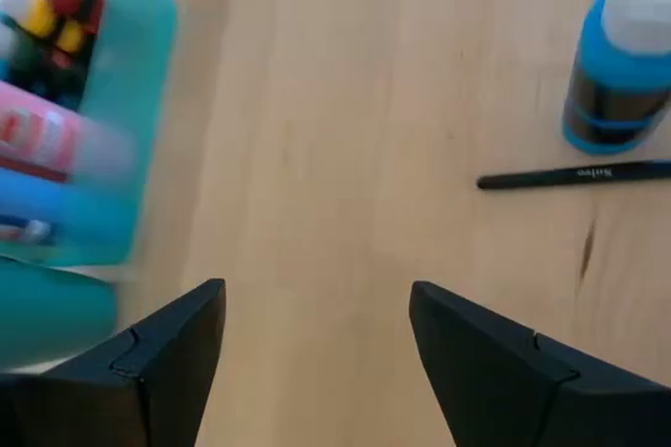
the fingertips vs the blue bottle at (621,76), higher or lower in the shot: lower
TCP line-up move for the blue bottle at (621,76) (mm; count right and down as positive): [94, -57]
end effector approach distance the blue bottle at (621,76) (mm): 34
